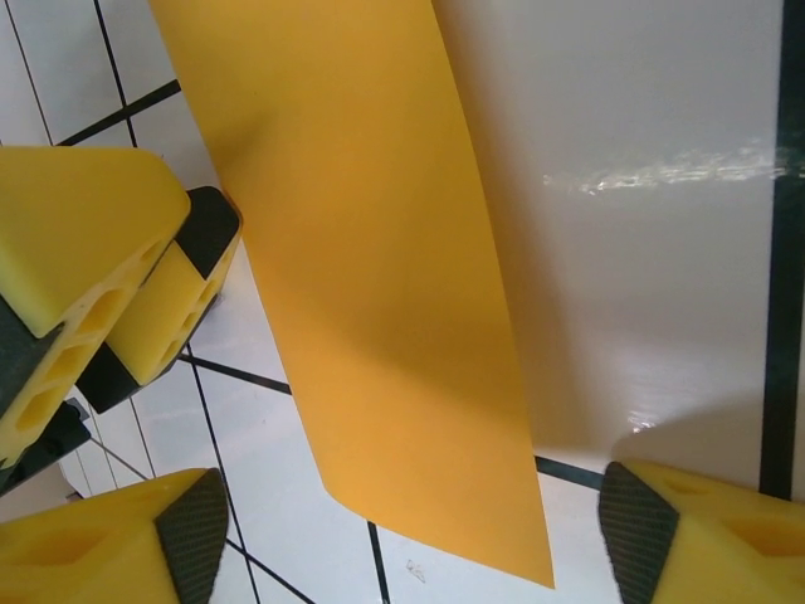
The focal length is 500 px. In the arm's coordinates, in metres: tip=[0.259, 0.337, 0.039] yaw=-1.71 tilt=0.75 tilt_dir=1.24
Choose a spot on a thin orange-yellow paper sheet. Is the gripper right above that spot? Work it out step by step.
Thin orange-yellow paper sheet: pixel (325, 103)
Spot straight below the gripper: (489, 432)
Error right in the image ≈ -0.045 m
Error up in the image ≈ 0.070 m
Image right, in the arm's axes = (cos(yaw), sin(yaw)) = (cos(-1.71), sin(-1.71)) = (-0.139, -0.990)
Image up, in the arm's axes = (-sin(yaw), cos(yaw)) = (0.990, -0.139)
Move = error right × image right + error up × image up = -0.045 × (-0.139, -0.990) + 0.070 × (0.990, -0.139) = (0.076, 0.035) m
Goal = tip + move = (0.259, 0.337) + (0.076, 0.035) = (0.335, 0.372) m
Length of the move = √(0.076² + 0.035²) = 0.084 m
Lined up (within 0.02 m)? 0.084 ≥ 0.02, so no
